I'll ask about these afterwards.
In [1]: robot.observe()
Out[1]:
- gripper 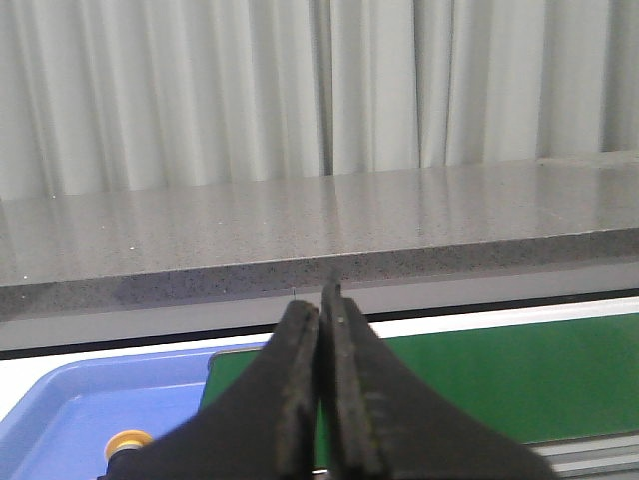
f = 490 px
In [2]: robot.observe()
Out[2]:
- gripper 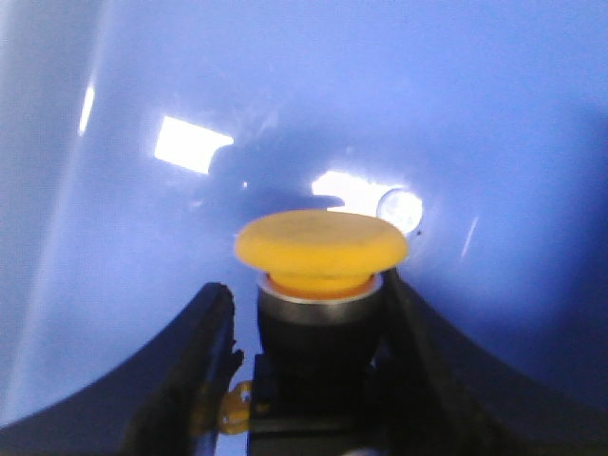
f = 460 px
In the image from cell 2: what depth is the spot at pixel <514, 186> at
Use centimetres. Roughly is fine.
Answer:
16 cm.
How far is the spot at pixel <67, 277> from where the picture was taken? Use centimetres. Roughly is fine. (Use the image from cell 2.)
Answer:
16 cm.
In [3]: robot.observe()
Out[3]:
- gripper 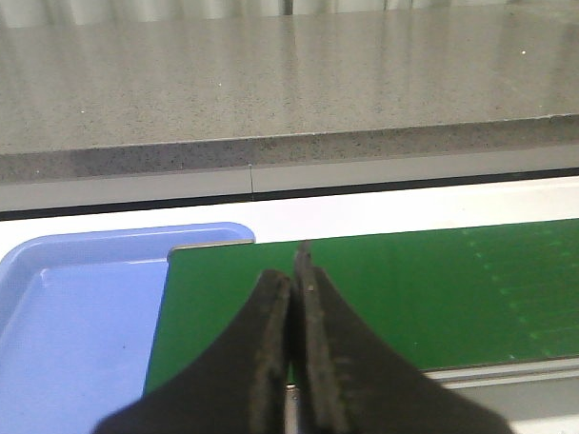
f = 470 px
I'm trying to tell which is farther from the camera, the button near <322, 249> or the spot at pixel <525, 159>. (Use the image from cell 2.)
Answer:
The spot at pixel <525, 159>.
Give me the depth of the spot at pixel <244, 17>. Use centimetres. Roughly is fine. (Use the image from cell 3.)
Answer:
110 cm.
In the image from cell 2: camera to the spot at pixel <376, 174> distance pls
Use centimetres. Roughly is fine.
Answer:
16 cm.
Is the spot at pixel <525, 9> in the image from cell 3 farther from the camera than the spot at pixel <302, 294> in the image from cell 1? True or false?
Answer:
True.
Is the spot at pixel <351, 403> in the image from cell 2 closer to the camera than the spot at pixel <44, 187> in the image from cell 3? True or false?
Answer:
True.
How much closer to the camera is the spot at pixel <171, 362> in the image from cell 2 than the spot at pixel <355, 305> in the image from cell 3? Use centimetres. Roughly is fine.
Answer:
29 cm.
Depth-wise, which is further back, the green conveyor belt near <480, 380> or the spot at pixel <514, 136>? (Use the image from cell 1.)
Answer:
The spot at pixel <514, 136>.
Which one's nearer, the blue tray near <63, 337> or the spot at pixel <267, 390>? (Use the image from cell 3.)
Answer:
The spot at pixel <267, 390>.
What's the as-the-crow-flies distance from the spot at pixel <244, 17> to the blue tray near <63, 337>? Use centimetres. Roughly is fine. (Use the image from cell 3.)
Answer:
89 cm.
